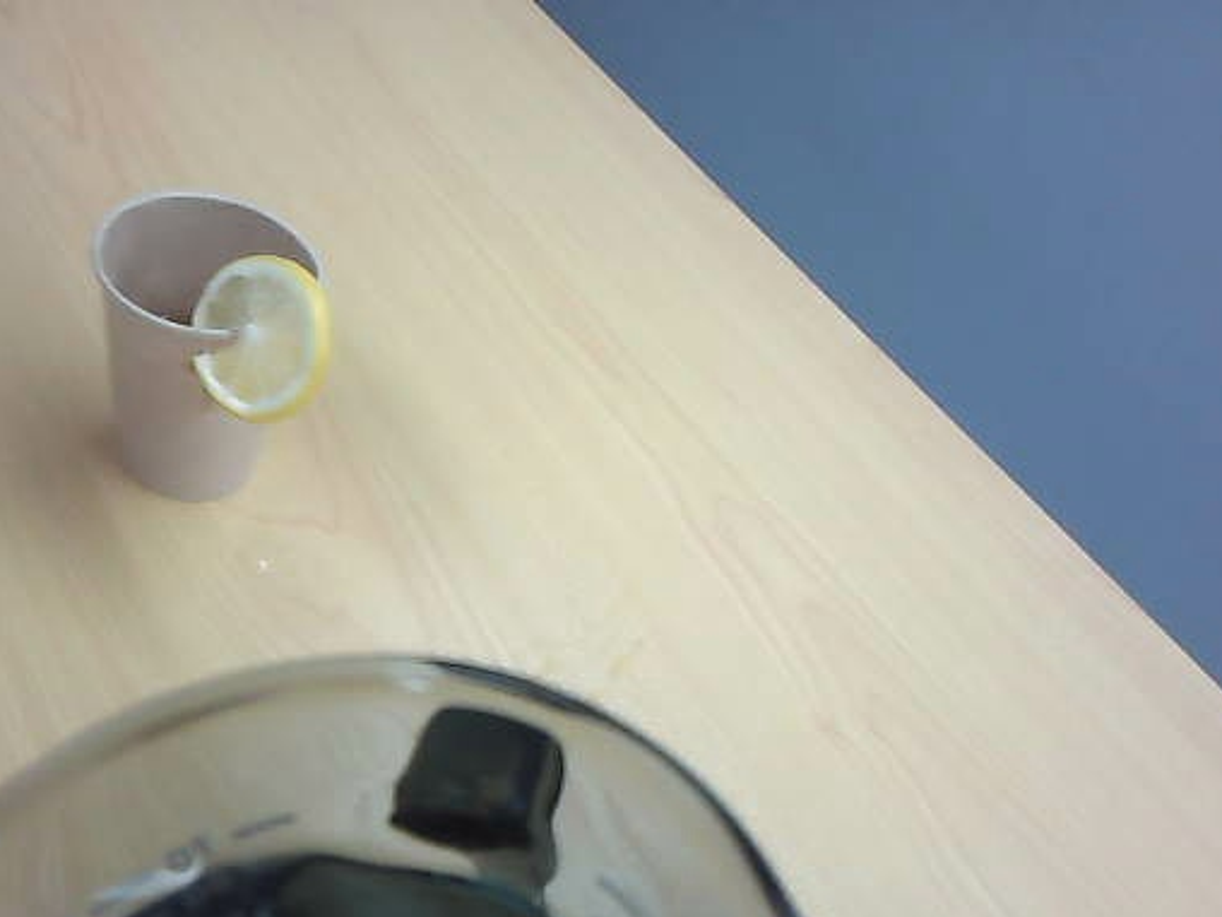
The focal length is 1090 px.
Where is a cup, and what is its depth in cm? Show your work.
Location: (164, 241)
Opposite edges: (130, 472), (228, 200)
Span in pixels = sqrt((228 - 130)^2 + (472 - 200)^2) = 289 px
Physical span: about 10.7 cm
Distance = focal length * physical span / span in pixels = 1090 * 10.7 / 289 = 40.4 cm
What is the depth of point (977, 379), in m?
0.614
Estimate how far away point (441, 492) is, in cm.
47.0
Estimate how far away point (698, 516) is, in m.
0.509
